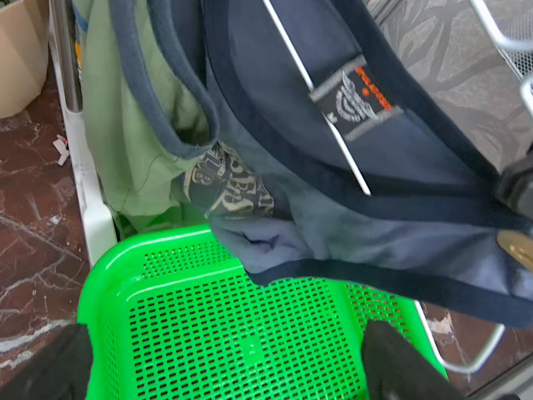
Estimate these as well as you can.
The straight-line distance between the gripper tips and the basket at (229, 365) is 35 centimeters.
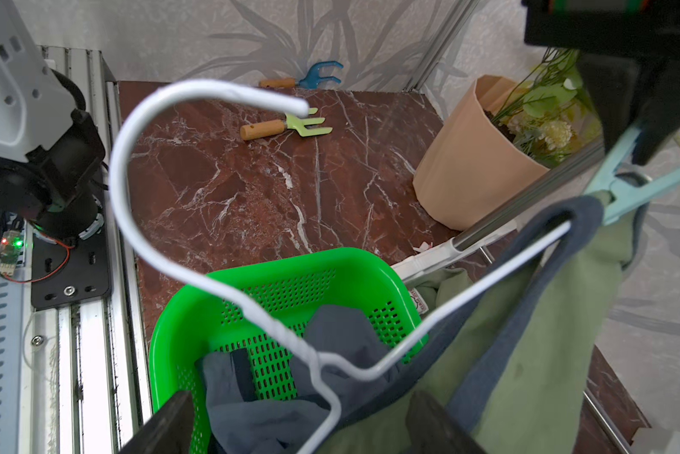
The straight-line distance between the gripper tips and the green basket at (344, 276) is 26 centimeters.
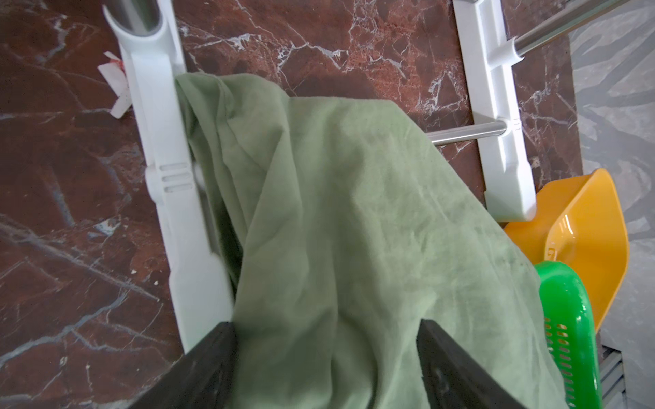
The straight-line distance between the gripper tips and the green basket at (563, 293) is 27 centimeters.
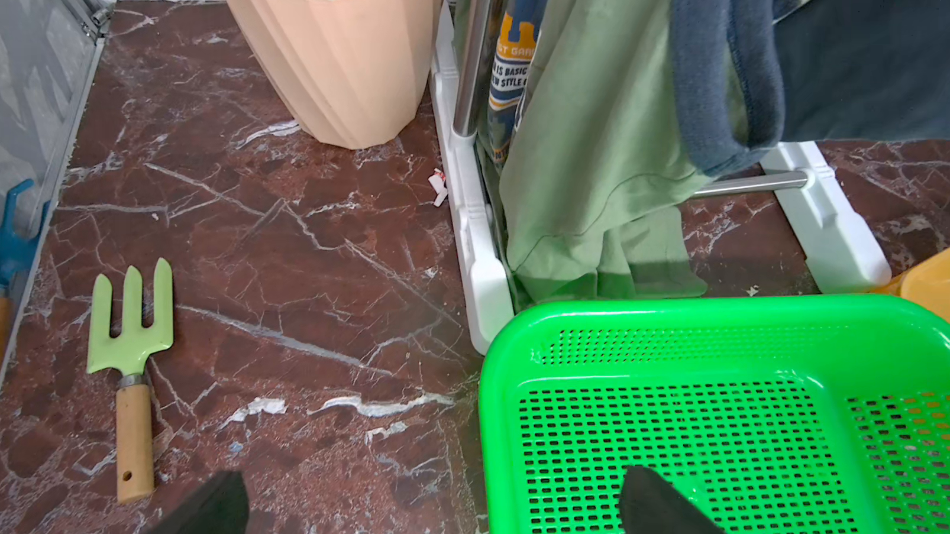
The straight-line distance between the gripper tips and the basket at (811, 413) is 45 centimeters.
